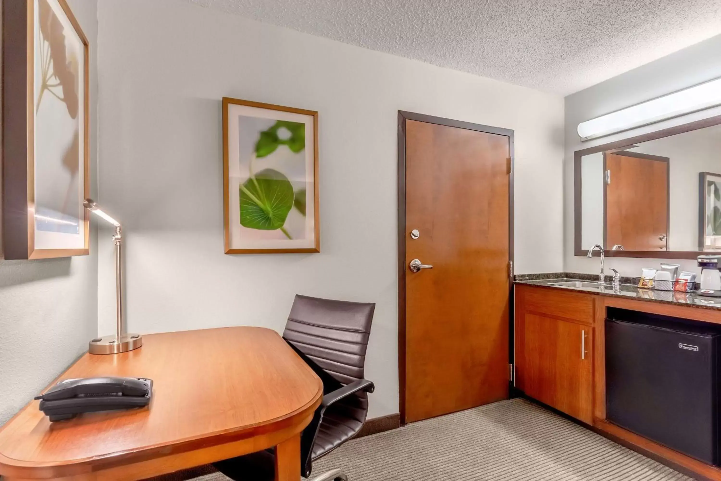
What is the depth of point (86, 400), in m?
0.836
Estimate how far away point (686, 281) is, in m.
2.219
